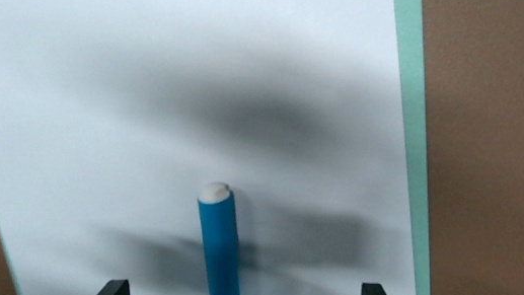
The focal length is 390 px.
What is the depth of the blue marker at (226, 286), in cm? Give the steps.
True size ≈ 1.5 cm
Edge pixels: (209, 289), (239, 285)
Apparent size = sqrt((239 - 209)^2 + (289 - 285)^2) = 30 px
Depth = focal length * true size / apparent size = 390 * 1.5 / 30 = 19.5 cm
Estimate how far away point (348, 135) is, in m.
0.188
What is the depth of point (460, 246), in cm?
20.1
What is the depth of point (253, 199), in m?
0.197
